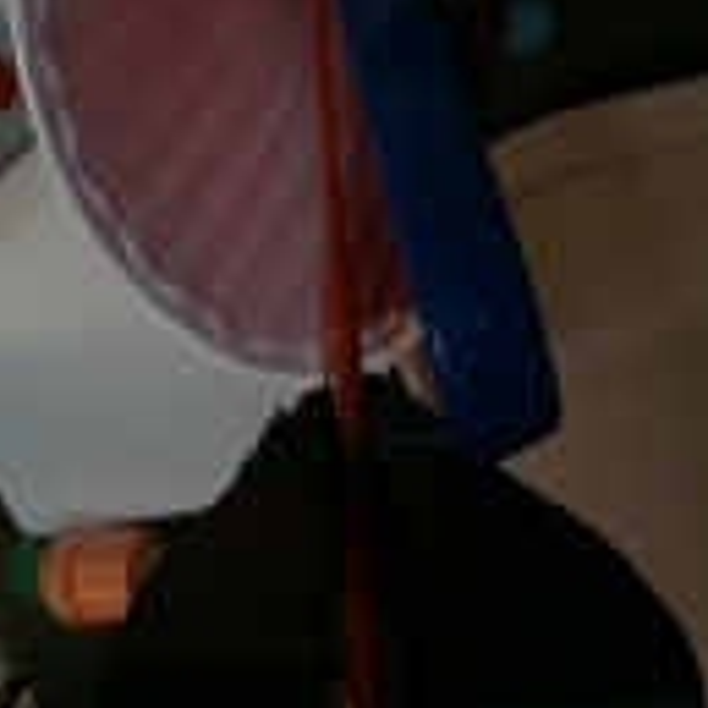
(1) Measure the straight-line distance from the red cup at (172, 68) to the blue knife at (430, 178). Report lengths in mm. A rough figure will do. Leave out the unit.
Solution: 119
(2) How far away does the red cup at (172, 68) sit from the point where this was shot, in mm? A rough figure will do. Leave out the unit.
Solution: 212
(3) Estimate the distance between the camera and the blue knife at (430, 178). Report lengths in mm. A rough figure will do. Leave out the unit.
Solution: 112
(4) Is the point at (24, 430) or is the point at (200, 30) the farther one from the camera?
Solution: point at (24, 430)
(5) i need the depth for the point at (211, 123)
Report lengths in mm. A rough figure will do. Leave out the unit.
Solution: 218
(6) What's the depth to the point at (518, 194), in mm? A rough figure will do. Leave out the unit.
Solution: 266
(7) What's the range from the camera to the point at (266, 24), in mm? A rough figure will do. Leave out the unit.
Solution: 229
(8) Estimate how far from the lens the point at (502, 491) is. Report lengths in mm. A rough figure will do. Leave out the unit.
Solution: 101
